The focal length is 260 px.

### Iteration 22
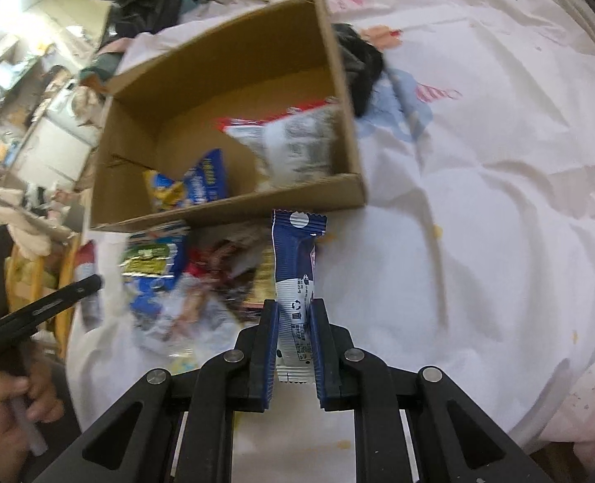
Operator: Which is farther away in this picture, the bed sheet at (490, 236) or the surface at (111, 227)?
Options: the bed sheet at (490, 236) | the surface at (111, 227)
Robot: the surface at (111, 227)
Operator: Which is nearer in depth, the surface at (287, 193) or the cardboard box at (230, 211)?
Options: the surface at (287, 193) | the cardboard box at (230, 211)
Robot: the surface at (287, 193)
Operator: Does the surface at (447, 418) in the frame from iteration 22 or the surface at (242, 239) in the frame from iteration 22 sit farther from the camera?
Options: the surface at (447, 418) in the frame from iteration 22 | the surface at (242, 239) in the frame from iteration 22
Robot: the surface at (242, 239) in the frame from iteration 22
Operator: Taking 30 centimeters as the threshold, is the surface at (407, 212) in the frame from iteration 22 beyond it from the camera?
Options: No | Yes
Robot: No

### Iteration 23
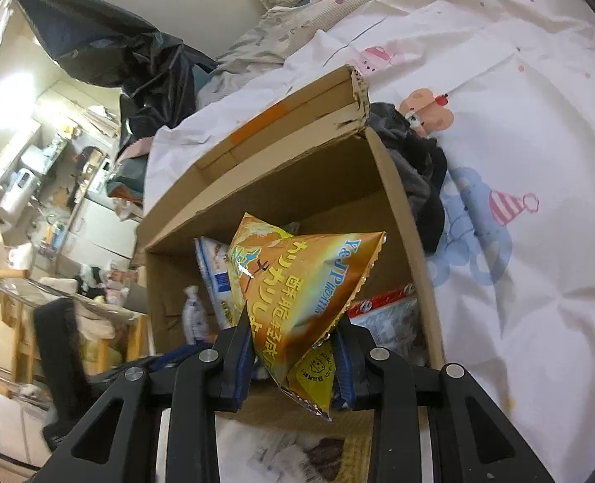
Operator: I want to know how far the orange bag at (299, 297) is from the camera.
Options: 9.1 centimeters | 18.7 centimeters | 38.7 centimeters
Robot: 9.1 centimeters
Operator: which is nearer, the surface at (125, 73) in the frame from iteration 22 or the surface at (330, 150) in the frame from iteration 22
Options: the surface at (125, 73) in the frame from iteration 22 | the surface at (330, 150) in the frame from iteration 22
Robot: the surface at (330, 150) in the frame from iteration 22

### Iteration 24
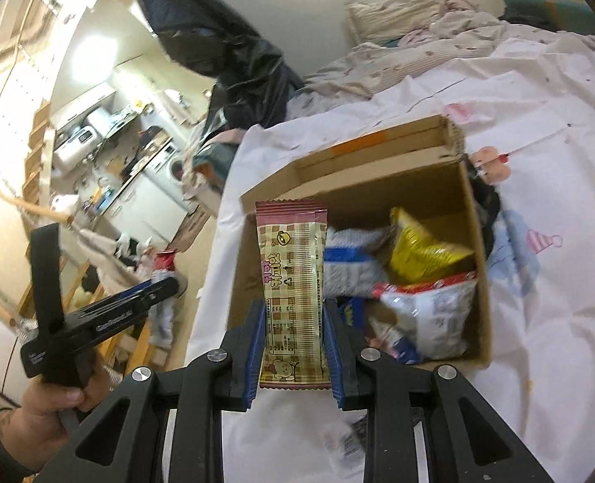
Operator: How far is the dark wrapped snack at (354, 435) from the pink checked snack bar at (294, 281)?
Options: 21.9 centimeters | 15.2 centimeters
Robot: 21.9 centimeters
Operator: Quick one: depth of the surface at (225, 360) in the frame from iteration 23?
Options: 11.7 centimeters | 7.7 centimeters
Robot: 7.7 centimeters
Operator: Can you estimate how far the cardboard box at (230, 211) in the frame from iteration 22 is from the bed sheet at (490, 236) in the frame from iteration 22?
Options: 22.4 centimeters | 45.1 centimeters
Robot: 22.4 centimeters
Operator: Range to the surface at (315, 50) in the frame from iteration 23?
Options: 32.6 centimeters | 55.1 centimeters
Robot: 55.1 centimeters
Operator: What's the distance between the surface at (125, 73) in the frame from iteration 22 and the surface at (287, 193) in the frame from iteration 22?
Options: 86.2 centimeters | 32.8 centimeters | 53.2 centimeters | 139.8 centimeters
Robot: 32.8 centimeters
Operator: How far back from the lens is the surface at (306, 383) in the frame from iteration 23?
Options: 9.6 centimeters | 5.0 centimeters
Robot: 9.6 centimeters
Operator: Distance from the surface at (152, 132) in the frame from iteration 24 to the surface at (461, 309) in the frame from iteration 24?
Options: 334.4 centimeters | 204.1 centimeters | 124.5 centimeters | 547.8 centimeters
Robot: 334.4 centimeters
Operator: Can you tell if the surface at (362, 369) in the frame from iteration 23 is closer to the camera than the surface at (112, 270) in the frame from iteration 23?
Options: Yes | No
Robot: Yes
